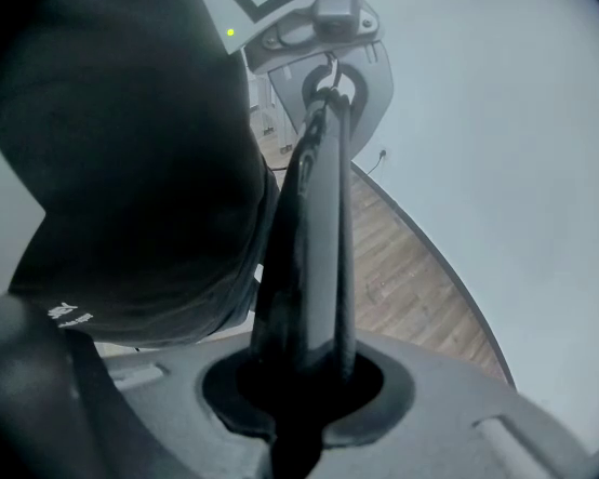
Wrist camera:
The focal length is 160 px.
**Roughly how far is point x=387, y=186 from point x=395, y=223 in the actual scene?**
0.277 m

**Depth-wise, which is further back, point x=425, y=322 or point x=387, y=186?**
point x=387, y=186

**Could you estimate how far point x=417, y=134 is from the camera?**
0.660 m

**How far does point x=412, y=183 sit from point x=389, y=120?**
0.411 m

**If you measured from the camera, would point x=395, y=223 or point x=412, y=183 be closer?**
point x=412, y=183

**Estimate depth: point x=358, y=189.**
1.238 m

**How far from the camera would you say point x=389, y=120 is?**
0.766 m

